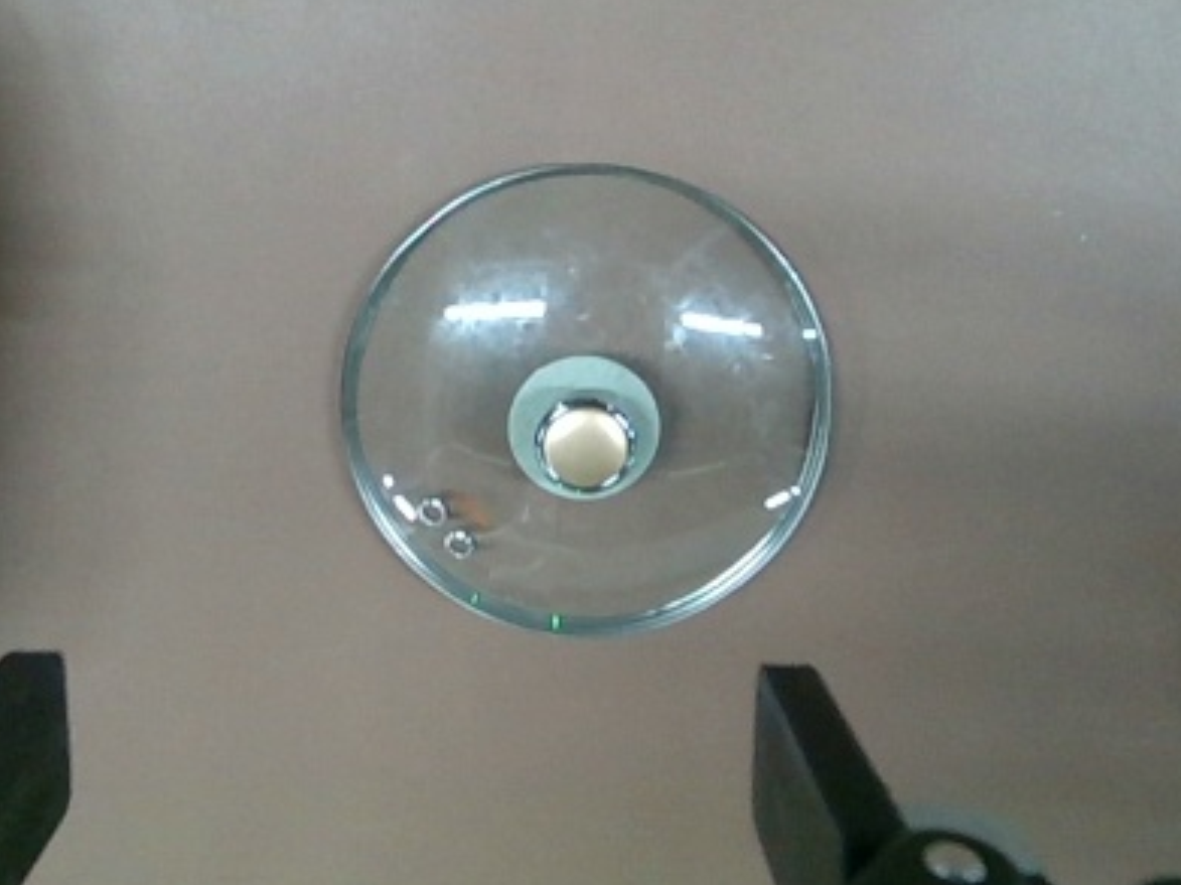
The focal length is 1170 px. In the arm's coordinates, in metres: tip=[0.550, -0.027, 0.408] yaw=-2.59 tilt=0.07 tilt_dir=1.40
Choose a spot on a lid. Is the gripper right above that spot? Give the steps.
Lid: pixel (720, 366)
Going straight down, the gripper lands at: (506, 292)
Gap right in the picture ≈ 0.104 m
Gap up in the picture ≈ -0.038 m
Picture right, in the arm's axes = (cos(yaw), sin(yaw)) = (cos(-2.59), sin(-2.59)) = (-0.852, -0.524)
Picture up, in the arm's axes = (-sin(yaw), cos(yaw)) = (0.524, -0.852)
Move = gap right × picture right + gap up × picture up = 0.104 × (-0.852, -0.524) + (-0.038) × (0.524, -0.852) = (-0.109, -0.022) m
New position = tip + move = (0.550, -0.027) + (-0.109, -0.022) = (0.441, -0.049) m
Distance to move = √((-0.109)² + (-0.022)²) = 0.111 m
Lined up (within 0.02 m)? 0.111 ≥ 0.02, so no
